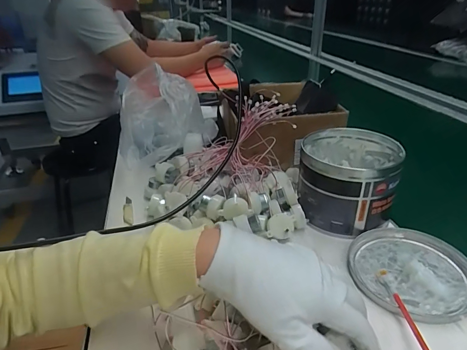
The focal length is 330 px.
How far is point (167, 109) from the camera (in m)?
0.52
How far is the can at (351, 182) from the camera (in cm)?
46.1
